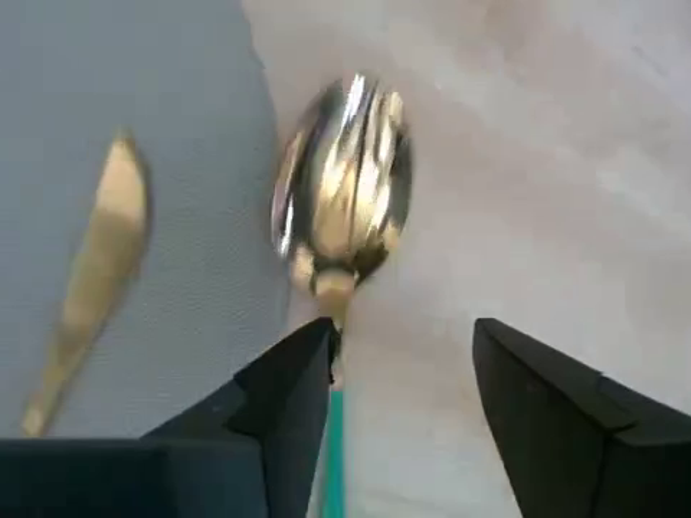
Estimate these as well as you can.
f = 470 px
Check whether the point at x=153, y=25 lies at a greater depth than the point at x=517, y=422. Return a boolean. True
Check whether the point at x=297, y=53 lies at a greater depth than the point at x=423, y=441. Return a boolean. False
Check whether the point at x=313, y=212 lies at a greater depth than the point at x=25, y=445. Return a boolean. True
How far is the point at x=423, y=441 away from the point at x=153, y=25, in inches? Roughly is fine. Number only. 6
